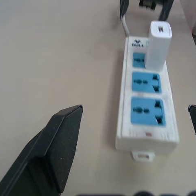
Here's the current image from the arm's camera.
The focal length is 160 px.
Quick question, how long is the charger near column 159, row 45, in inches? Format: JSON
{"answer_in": 2}
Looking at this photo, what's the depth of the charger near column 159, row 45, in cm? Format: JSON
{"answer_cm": 17}
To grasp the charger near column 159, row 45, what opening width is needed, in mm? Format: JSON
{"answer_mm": 22}
